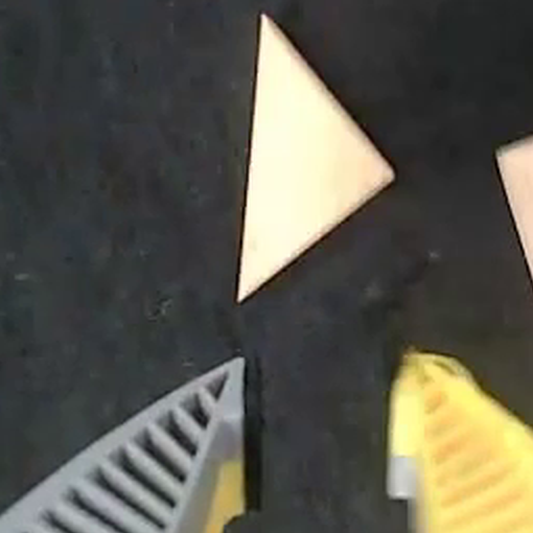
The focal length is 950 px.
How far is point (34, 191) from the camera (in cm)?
17.0
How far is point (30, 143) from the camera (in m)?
0.169
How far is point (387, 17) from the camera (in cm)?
16.0
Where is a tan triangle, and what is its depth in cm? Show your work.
Pixel: (316, 168)
Opposite edges: (248, 158), (392, 170)
Apparent span = sqrt((392 - 248)**2 + (170 - 158)**2) = 144 px
Real span ~ 2.4 cm
Depth = focal length * real span / apparent span = 950 * 2.4 / 144 = 15.8 cm
